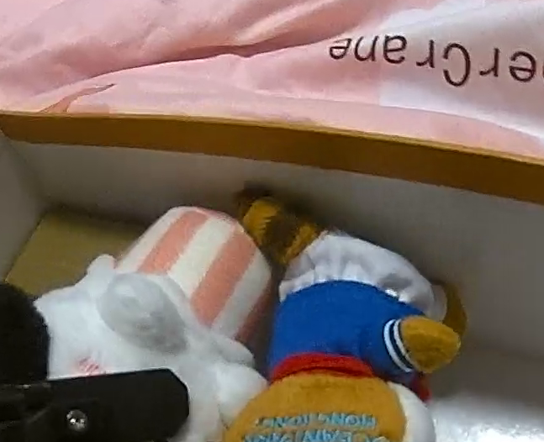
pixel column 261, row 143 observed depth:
19.7 centimeters
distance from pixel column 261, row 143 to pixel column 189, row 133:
2.7 centimeters
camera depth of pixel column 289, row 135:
18.9 centimeters
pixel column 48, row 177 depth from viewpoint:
26.4 centimeters
